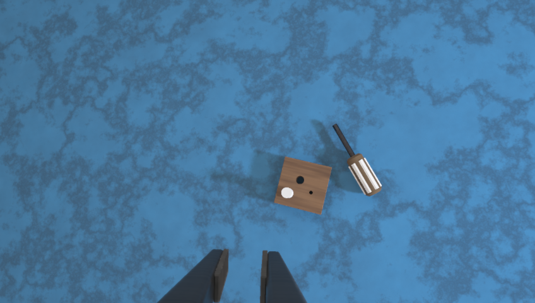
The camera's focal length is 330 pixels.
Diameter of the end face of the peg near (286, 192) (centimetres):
1.4
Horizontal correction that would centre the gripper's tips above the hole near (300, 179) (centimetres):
5.4
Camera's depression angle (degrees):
78
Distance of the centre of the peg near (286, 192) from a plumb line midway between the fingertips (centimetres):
3.6
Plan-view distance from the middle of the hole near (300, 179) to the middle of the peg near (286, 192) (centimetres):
2.5
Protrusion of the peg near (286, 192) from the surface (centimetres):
2.9
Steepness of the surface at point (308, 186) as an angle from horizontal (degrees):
0
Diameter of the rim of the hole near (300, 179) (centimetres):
1.2
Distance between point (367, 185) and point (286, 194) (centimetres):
11.4
